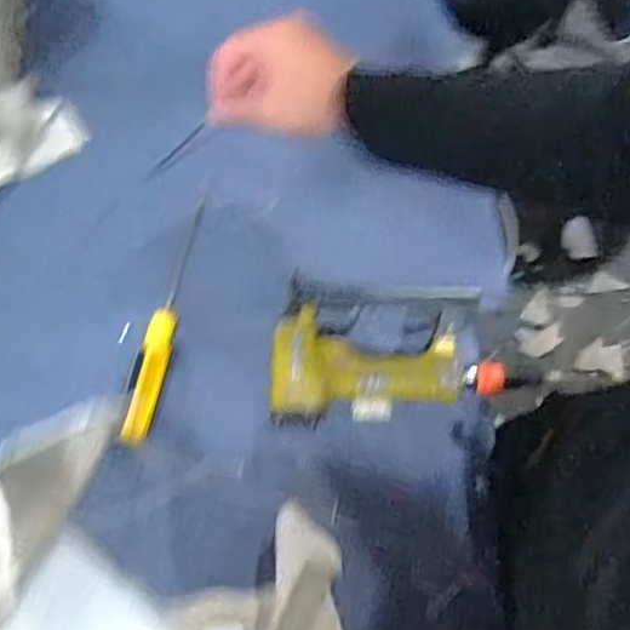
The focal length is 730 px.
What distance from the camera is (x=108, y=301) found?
0.701 metres

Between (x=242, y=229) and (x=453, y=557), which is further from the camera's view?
(x=242, y=229)

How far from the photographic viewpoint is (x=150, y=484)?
652 mm

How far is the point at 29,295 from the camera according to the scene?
0.693 metres

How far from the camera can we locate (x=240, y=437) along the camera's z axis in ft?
2.192

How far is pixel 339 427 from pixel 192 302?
0.181m

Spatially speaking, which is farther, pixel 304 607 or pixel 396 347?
pixel 396 347

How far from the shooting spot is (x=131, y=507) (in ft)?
2.119

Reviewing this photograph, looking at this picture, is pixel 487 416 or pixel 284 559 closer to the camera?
pixel 284 559

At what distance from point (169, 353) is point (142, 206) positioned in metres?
0.150

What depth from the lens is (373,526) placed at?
0.665 metres

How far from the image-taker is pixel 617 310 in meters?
1.500

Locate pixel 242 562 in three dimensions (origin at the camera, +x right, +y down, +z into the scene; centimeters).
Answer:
(-6.3, 21.6, 64.8)

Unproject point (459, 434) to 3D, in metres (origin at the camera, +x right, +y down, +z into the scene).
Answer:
(0.133, 0.109, 0.679)

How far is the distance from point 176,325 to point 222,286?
0.059 meters

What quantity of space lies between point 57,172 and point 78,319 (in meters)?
0.147

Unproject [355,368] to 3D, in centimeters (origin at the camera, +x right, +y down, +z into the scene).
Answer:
(3.6, 4.8, 65.3)

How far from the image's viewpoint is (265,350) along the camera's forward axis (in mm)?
686

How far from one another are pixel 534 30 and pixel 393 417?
36.55 inches

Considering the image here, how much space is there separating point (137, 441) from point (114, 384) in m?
0.075

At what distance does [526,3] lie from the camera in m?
1.249
